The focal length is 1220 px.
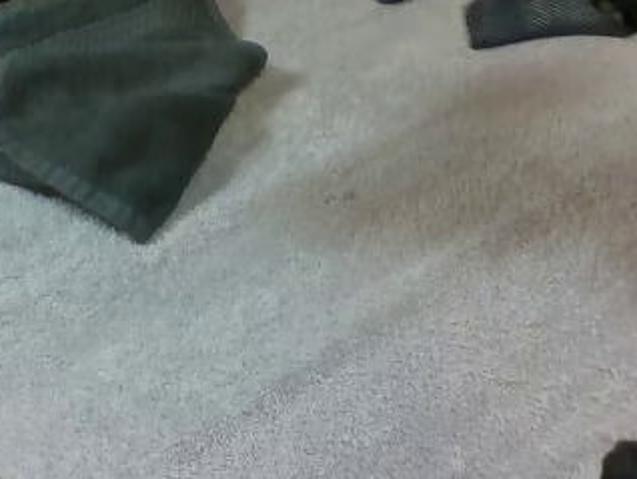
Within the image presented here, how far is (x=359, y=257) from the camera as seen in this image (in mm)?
553

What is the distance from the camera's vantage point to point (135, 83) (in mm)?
617

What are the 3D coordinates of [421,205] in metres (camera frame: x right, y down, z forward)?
(0.049, -0.016, 0.583)

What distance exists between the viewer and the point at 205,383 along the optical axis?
0.49 m

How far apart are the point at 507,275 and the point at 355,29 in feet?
0.71

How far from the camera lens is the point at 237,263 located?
1.781ft

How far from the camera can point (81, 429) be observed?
46.9cm

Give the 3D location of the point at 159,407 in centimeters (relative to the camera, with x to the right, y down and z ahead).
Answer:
(-6.3, 6.6, 48.0)

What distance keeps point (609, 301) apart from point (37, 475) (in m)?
0.25

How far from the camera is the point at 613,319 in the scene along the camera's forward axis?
53.0cm

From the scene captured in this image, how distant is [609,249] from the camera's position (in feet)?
1.85

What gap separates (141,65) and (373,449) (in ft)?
0.84

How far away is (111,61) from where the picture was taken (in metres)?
0.61

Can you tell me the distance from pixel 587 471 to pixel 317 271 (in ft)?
0.48

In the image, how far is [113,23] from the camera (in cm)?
63.5

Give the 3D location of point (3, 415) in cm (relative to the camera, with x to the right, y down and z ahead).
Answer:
(-12.2, 6.8, 47.0)

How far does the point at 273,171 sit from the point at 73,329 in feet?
0.46

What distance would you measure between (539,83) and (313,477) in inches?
11.71
